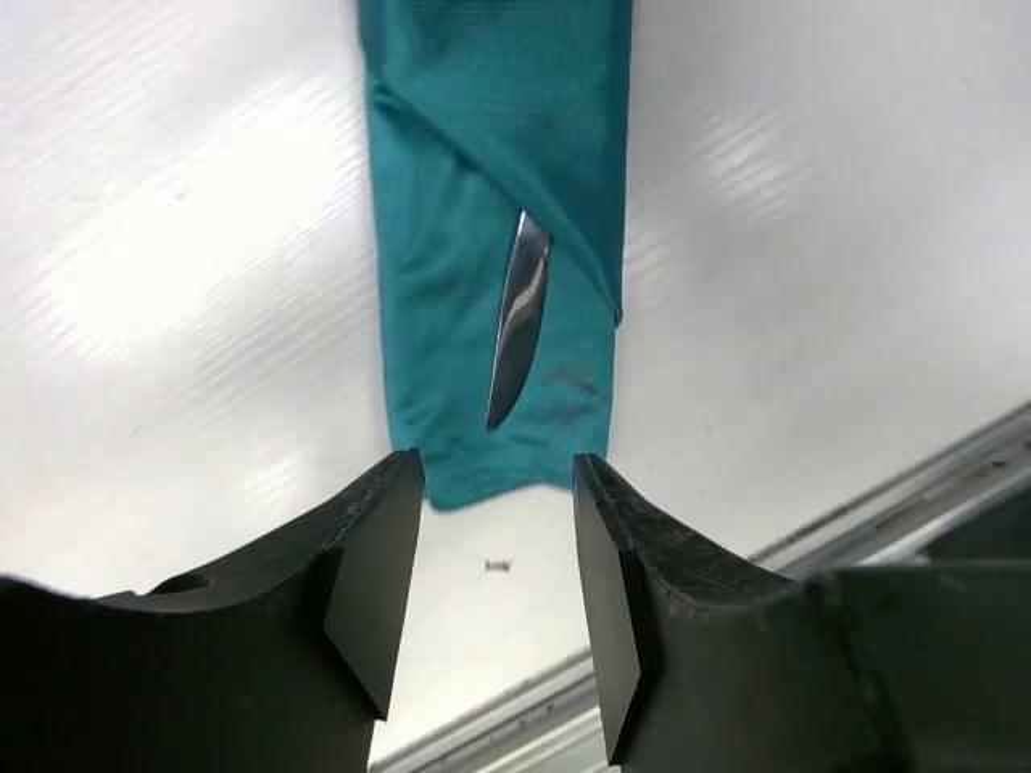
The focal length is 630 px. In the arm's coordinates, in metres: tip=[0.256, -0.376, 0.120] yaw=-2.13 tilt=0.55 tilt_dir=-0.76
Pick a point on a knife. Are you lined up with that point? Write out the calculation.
Knife: at (516, 322)
Spot straight below the gripper: (472, 349)
Error right in the picture ≈ 0.017 m
Error up in the picture ≈ 0.008 m
Picture right, in the arm's axes = (cos(yaw), sin(yaw)) = (cos(-2.13), sin(-2.13)) = (-0.531, -0.848)
Picture up, in the arm's axes = (-sin(yaw), cos(yaw)) = (0.848, -0.531)
Move = error right × picture right + error up × picture up = 0.017 × (-0.531, -0.848) + 0.008 × (0.848, -0.531) = (-0.002, -0.019) m
Goal = tip + move = (0.256, -0.376) + (-0.002, -0.019) = (0.254, -0.395) m
Distance to move = √((-0.002)² + (-0.019)²) = 0.019 m
Lined up (within 0.02 m)? 0.019 < 0.02, so yes
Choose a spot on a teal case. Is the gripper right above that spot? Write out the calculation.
Teal case: at (492, 145)
Spot straight below the gripper: (472, 349)
Error right in the picture ≈ 0.008 m
Error up in the picture ≈ 0.072 m
Picture right, in the arm's axes = (cos(yaw), sin(yaw)) = (cos(-2.13), sin(-2.13)) = (-0.531, -0.848)
Picture up, in the arm's axes = (-sin(yaw), cos(yaw)) = (0.848, -0.531)
Move = error right × picture right + error up × picture up = 0.008 × (-0.531, -0.848) + 0.072 × (0.848, -0.531) = (0.057, -0.045) m
Goal = tip + move = (0.256, -0.376) + (0.057, -0.045) = (0.313, -0.421) m
Distance to move = √(0.057² + (-0.045)²) = 0.073 m
Lined up (within 0.02 m)? 0.073 ≥ 0.02, so no
